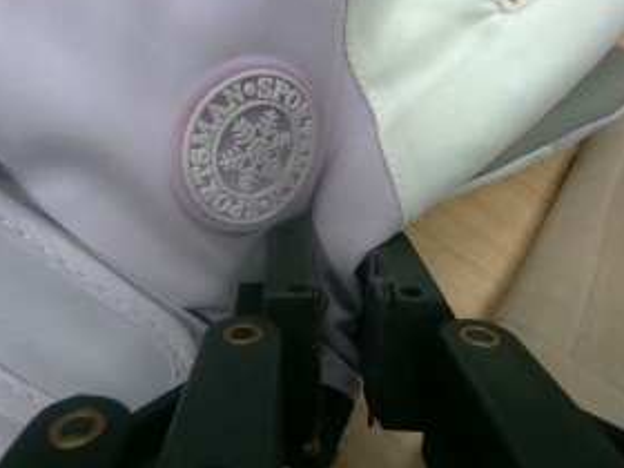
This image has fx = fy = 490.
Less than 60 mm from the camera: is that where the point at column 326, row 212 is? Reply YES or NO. NO
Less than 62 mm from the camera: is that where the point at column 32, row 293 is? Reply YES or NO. NO
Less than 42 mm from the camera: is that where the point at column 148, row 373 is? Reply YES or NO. NO
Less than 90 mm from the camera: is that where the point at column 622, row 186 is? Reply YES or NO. NO
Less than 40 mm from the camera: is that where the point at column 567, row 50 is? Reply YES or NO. NO
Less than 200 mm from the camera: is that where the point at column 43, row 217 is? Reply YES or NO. YES
